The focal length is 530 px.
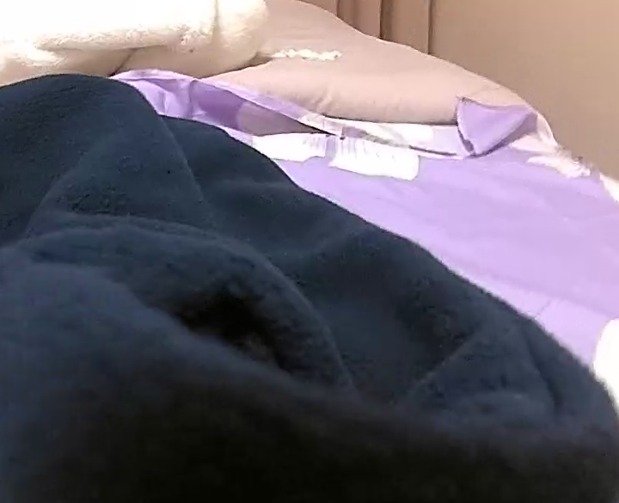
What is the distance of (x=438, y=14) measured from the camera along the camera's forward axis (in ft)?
4.76

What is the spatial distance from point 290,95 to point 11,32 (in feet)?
1.12

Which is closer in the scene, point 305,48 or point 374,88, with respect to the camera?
point 374,88

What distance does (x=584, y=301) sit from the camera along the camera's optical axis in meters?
0.32

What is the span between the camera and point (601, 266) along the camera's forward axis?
0.36m

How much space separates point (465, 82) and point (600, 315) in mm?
490

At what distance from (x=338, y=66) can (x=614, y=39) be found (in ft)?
2.11

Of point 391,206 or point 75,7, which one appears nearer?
point 391,206

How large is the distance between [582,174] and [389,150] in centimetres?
21.8

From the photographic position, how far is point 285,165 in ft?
1.62

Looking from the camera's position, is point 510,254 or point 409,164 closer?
point 510,254

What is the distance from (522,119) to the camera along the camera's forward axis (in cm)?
62.7

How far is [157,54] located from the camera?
576 millimetres

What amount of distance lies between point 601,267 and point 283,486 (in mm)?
378

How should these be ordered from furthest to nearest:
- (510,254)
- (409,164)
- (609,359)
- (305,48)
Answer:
(305,48), (409,164), (510,254), (609,359)

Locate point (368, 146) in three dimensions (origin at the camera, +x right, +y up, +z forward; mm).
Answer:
(62, 110, 542)

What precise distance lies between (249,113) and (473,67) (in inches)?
40.19

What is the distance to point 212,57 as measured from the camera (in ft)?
2.01

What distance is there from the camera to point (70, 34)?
532mm

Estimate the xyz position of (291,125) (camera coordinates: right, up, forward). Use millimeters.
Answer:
(-17, 138, 566)

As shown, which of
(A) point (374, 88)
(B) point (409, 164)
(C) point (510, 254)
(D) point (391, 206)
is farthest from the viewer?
(A) point (374, 88)

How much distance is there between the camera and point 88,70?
561mm

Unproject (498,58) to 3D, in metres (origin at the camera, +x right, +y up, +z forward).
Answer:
(0.494, 0.513, 1.256)
